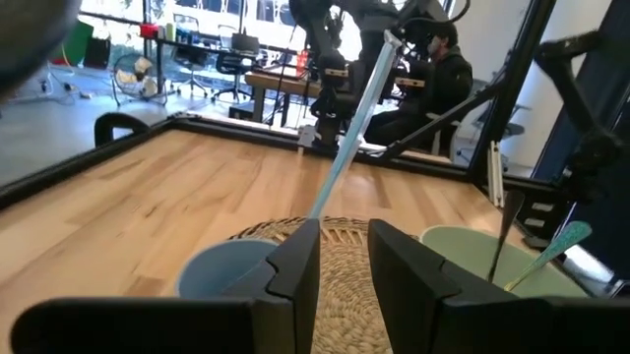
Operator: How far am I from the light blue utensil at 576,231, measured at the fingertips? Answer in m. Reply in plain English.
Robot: The separation between the fingertips and the light blue utensil at 576,231 measures 0.349 metres.
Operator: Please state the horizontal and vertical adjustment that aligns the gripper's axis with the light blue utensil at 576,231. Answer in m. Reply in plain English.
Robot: The in-plane displacement from the gripper axis to the light blue utensil at 576,231 amounts to 0.264 metres right and 0.110 metres down.
